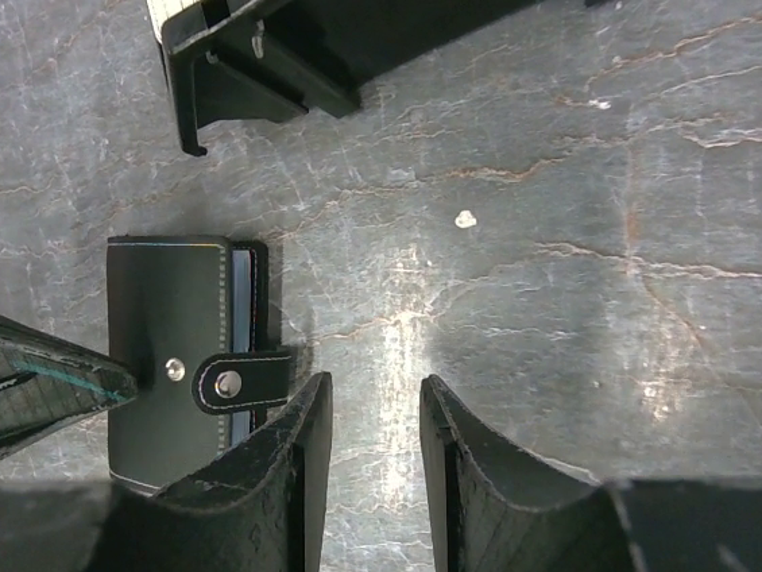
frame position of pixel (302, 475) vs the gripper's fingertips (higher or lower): lower
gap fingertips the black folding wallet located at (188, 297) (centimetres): 9.6
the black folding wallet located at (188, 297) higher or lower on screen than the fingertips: higher
